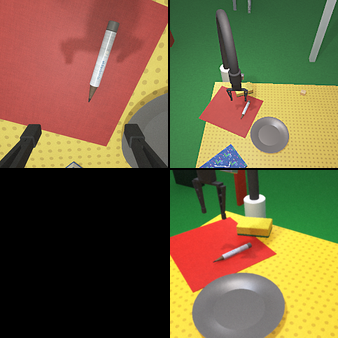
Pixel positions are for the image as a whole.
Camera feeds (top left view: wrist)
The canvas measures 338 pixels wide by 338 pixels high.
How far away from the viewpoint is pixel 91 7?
7.85 inches

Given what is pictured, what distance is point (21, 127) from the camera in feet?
0.888

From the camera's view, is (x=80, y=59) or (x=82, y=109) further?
(x=82, y=109)

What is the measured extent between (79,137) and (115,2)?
0.240m

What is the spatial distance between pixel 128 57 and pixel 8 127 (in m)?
0.253

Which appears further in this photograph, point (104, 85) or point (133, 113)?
point (133, 113)

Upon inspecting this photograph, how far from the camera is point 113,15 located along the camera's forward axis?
0.666ft

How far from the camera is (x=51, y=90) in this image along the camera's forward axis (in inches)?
9.55

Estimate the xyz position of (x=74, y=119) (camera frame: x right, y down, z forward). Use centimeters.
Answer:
(-1.8, 6.6, 26.3)

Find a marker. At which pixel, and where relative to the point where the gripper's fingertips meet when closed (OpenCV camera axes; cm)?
(103,56), offset (3.0, -7.6, 9.8)

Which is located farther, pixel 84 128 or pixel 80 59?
pixel 84 128

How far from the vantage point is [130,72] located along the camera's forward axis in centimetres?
23.3

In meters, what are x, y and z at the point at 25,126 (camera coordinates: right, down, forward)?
(-0.113, 0.081, 0.270)

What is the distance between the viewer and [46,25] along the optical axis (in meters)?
0.207

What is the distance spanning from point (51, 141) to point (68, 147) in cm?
3.8

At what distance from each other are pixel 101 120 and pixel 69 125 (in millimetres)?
61

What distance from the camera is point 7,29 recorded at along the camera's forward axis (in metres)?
0.208

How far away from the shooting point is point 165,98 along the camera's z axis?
23.5 centimetres
